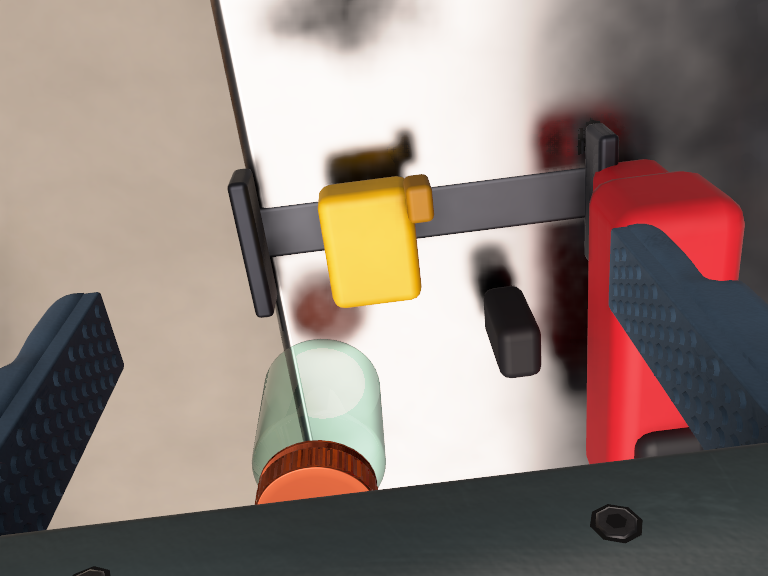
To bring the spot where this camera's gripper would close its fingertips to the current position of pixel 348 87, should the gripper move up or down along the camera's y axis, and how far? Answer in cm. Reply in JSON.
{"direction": "up", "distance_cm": 10.0}

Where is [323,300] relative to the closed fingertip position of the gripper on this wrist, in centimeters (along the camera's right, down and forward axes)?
(-2.9, 0.5, 24.7)

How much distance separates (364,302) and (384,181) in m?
0.060

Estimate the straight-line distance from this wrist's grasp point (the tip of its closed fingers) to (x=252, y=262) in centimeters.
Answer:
21.5

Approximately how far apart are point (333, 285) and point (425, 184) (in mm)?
70

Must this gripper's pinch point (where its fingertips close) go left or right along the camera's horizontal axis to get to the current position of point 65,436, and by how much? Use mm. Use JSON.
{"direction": "left", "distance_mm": 53}

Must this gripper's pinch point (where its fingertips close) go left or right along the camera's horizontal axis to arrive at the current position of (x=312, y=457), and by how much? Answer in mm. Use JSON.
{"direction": "left", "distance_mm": 27}

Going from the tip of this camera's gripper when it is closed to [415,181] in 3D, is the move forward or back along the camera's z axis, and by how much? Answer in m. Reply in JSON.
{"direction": "forward", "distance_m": 0.171}

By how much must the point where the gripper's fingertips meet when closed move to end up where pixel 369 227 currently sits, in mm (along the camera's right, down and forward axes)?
(-2, -31, 182)

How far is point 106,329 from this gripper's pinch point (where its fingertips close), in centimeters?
5.5

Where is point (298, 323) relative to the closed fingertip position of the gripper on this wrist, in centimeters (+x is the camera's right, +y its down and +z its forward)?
(-4.3, 1.8, 25.3)

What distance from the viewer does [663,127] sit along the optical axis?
375 millimetres

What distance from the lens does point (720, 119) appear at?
1.229 ft

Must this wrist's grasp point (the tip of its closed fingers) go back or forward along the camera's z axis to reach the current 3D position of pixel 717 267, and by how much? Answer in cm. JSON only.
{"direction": "forward", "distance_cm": 14.2}

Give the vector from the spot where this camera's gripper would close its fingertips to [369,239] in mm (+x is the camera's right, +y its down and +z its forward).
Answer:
(-2, -25, 185)

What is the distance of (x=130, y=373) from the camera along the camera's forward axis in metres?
1.423

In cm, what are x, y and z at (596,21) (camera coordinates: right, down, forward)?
(10.1, -12.7, 35.0)

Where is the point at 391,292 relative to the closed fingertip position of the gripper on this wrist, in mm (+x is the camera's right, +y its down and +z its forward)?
(9, 0, 198)

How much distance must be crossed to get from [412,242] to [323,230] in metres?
0.043

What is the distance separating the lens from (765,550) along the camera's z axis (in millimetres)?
64
